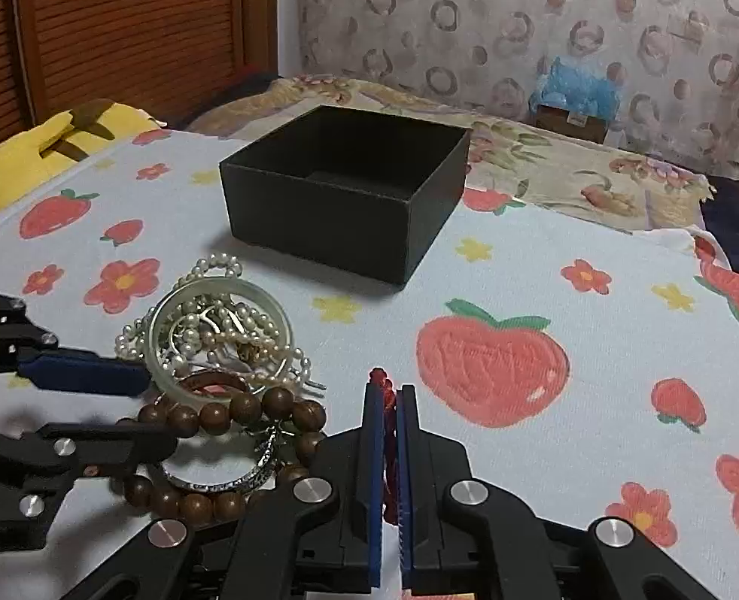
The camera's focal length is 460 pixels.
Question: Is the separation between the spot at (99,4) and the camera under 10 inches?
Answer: no

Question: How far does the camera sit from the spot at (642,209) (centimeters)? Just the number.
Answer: 94.0

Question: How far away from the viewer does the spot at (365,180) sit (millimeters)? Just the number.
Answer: 367

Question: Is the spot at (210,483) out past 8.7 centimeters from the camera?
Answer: yes

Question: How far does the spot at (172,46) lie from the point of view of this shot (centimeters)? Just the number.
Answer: 101.1

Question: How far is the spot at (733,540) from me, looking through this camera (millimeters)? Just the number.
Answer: 137

